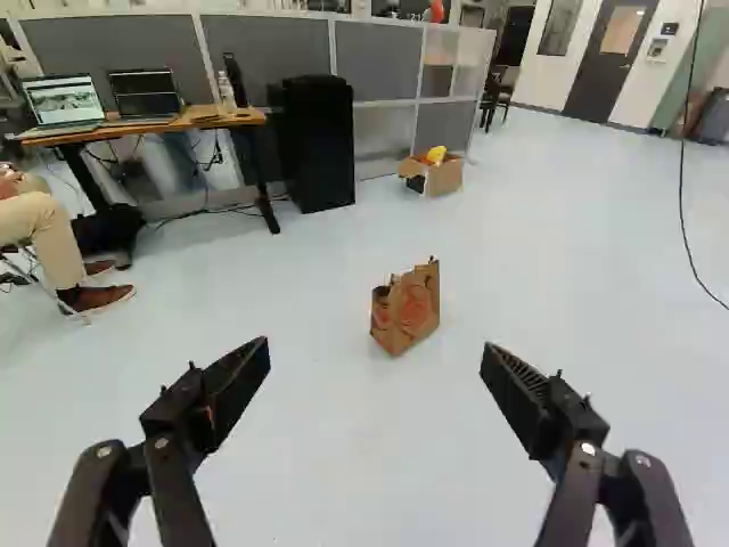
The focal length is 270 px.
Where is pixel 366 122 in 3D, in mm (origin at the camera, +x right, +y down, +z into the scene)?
(-68, -1384, 2329)

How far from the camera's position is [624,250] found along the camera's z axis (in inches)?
72.24

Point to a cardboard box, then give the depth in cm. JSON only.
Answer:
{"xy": [435, 172], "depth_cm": 227.7}

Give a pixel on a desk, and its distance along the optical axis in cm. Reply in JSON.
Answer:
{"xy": [147, 125], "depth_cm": 105.5}

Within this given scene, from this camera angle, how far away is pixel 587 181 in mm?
2848

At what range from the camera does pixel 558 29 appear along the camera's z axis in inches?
231.80

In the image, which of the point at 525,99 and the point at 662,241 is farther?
the point at 525,99

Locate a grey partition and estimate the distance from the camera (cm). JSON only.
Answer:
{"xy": [388, 75], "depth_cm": 219.2}

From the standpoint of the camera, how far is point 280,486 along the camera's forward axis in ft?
2.610

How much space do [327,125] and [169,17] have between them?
98.7 cm

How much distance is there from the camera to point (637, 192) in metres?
2.676

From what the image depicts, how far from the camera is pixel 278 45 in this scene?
5.663 ft

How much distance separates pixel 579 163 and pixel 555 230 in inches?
82.92

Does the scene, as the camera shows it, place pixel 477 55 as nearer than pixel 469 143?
Yes

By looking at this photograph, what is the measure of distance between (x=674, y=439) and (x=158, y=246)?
8.867 feet

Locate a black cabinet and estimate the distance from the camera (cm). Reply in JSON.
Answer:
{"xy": [319, 143], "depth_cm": 183.5}

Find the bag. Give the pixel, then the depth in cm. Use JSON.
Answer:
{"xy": [404, 307], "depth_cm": 109.5}

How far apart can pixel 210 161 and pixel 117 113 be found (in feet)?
2.385

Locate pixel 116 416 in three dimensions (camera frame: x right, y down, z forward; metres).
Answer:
(-0.910, 0.470, 0.937)

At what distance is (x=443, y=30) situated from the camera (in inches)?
86.15

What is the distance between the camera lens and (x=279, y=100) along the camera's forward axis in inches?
70.13

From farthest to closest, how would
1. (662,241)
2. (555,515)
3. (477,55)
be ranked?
(477,55), (662,241), (555,515)
